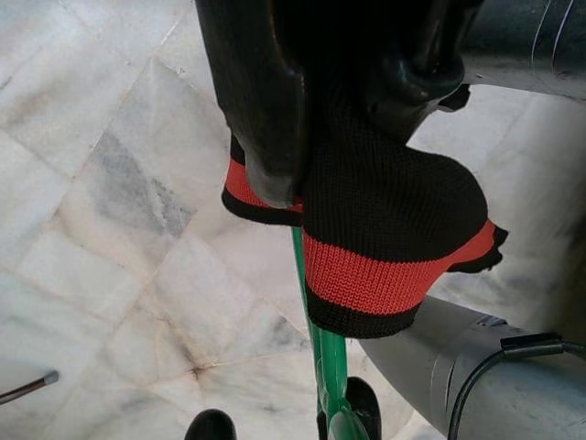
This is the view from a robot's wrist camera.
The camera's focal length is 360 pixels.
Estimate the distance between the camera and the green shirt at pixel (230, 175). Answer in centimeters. I'd need a view that shows the green shirt, and this one doesn't.
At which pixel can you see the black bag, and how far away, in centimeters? I don't see the black bag anywhere in the frame.
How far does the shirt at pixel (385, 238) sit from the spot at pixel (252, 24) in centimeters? 4.3cm or so.
